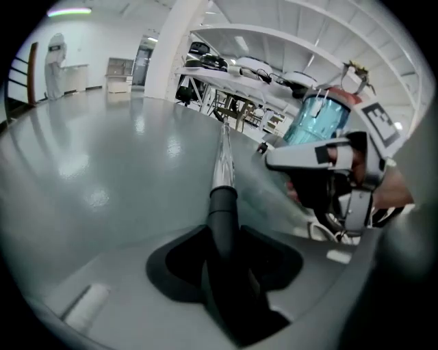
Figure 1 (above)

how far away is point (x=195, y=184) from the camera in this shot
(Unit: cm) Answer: 17.6 centimetres
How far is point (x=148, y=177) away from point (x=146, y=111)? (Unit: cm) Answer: 45.2 centimetres
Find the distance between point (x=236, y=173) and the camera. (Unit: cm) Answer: 25.9 centimetres
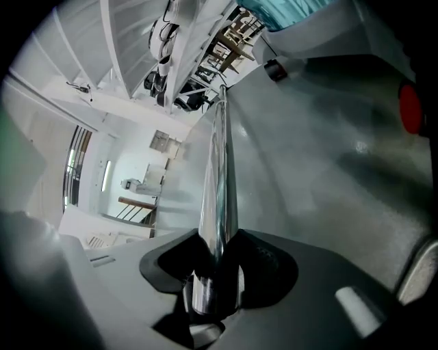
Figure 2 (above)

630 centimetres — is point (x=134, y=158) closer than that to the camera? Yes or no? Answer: yes
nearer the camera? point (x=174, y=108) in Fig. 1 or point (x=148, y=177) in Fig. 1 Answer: point (x=148, y=177) in Fig. 1
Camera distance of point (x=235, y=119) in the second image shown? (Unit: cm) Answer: 28.9 centimetres
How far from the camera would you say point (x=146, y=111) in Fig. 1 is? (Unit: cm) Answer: 38.5 centimetres
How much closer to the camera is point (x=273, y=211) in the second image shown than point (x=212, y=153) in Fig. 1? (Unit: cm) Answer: 14.5 centimetres
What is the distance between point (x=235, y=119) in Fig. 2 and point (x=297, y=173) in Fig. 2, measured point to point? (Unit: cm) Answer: 24.8 centimetres
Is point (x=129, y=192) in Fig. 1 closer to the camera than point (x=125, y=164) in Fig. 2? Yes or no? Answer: yes
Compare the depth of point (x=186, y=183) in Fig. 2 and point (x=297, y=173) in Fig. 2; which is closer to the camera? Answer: point (x=297, y=173) in Fig. 2
